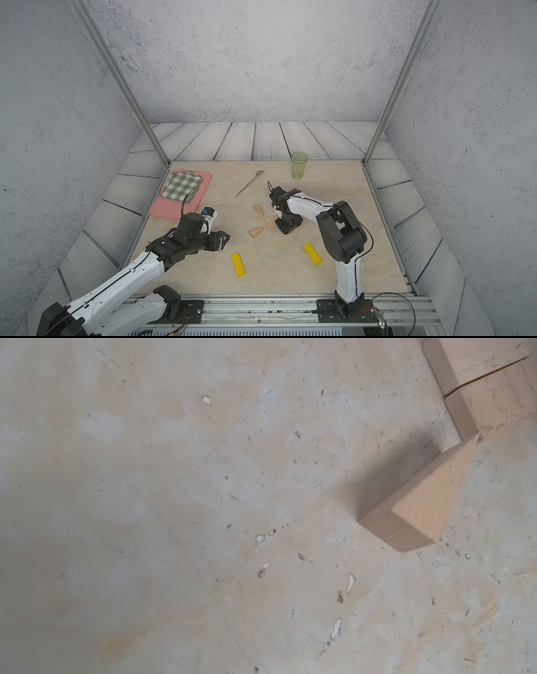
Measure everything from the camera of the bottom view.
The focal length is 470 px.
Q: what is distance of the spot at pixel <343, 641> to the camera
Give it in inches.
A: 8.2
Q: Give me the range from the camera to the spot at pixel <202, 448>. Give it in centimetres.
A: 20.3
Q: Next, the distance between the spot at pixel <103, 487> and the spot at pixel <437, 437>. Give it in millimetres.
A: 167
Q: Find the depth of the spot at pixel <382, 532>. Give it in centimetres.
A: 21.8
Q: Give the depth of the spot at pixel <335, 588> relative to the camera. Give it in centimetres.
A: 21.1
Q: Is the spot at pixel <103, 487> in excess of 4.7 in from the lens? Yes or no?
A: Yes.
